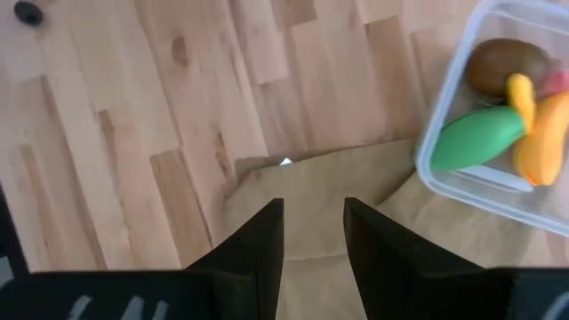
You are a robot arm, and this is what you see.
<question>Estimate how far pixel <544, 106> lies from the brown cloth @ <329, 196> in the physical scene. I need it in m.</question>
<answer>Measured point to point, the brown cloth @ <329, 196> and pixel <544, 106> are 0.217 meters apart.</answer>
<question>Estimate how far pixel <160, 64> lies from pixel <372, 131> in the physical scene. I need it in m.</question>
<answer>Measured point to point, pixel <372, 131> and pixel <160, 64> are 0.244 meters apart.</answer>
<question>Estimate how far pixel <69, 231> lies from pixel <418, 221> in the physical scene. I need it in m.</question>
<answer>Measured point to point, pixel <418, 221> and pixel <69, 231> are 0.400 meters apart.</answer>
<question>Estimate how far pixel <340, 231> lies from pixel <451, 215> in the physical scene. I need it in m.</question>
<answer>Measured point to point, pixel <451, 215> and pixel <340, 231> are 0.120 meters apart.</answer>
